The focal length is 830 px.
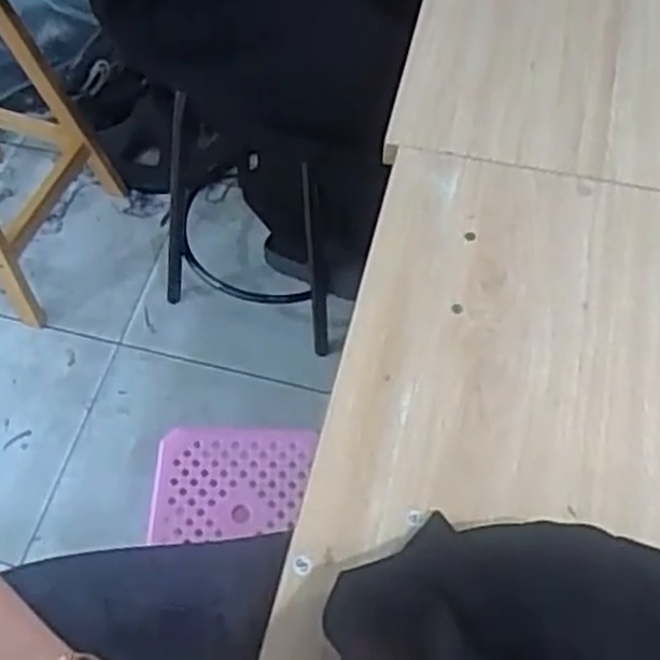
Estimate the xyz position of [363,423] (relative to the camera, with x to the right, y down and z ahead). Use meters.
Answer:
(0.021, 0.061, 0.568)

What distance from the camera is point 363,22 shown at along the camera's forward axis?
807 millimetres

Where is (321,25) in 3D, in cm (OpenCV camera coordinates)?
(-0.8, -30.7, 81.3)

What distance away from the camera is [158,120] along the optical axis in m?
1.621

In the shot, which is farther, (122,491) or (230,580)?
(122,491)

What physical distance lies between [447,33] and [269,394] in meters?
0.793

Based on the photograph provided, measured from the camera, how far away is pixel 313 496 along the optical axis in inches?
21.47

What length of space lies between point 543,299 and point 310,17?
389mm

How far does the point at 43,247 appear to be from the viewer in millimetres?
1556

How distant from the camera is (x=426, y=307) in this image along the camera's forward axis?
0.611 meters

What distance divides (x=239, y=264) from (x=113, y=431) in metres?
0.401

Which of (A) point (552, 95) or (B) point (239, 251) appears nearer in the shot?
(A) point (552, 95)

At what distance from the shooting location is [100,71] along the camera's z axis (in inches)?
64.27

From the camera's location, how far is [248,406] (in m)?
1.411

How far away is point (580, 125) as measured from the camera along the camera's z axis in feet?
2.267

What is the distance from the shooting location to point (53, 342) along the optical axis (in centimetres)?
144.7

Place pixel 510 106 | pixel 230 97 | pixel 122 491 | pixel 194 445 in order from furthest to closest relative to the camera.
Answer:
pixel 122 491 > pixel 194 445 > pixel 230 97 > pixel 510 106

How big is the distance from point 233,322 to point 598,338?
38.02 inches

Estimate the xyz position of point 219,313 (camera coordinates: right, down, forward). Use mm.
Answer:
(-201, -31, 1502)

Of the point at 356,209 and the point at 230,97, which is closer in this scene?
the point at 230,97

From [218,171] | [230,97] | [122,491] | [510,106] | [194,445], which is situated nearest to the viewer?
[510,106]

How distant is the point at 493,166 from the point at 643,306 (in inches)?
6.28

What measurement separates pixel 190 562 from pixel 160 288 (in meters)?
1.006
